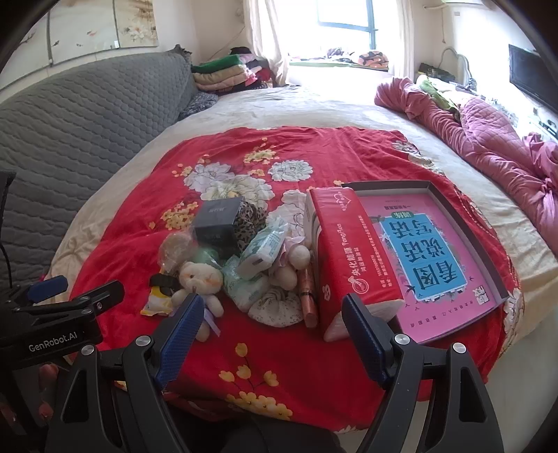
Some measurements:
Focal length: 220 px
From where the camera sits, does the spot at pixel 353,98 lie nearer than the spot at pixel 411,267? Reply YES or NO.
NO

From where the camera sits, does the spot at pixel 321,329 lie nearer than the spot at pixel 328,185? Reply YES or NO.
YES

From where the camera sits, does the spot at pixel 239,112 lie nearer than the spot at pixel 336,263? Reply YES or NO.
NO

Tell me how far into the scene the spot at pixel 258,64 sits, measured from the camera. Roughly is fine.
approximately 188 cm

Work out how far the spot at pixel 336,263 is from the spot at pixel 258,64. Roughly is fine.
approximately 264 cm

